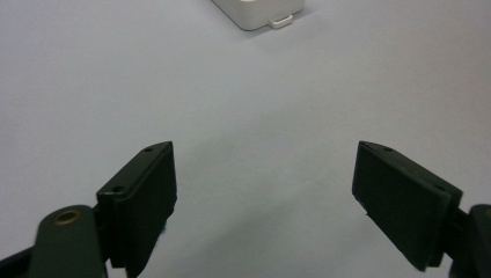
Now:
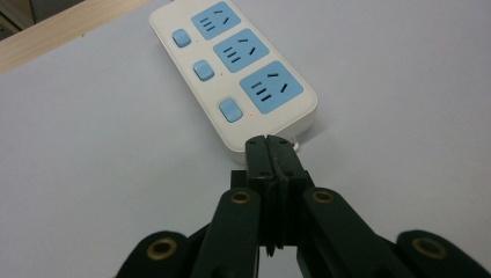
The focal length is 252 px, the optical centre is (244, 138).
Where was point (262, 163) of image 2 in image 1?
on the gripper
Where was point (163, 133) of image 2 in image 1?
[182, 17]
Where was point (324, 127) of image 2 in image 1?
[313, 12]
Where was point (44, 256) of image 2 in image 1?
[73, 87]
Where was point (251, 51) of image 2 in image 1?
out of view
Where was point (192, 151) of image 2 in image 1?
[206, 25]
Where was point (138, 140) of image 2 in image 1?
[160, 21]
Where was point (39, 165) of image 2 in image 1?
[71, 37]
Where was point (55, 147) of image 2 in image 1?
[85, 27]
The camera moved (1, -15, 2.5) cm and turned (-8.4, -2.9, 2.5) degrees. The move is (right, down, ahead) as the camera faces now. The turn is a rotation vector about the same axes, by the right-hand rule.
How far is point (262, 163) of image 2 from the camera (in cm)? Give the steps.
Match in image 1: it moves with the camera, so can't triangulate
Estimated depth ≈ 9.1 cm
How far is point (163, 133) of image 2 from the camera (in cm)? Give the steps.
Match in image 1: (182, 17)
Lens distortion: small
With the camera's turn undone = (182, 17) rotated by (8.4, 2.9, -2.5) degrees = (184, -28)
Shift in y = -28 - 133 = -161 px
Pixels from centre = -28 - 138 = -166 px
Depth = (focal length · move down - pixels from centre · move ahead) / shift = (252 · (-15) - (-166) · 2.5) / (-161) = (-3780 - (-415)) / (-161) = -3365 / (-161) = 20.9 cm
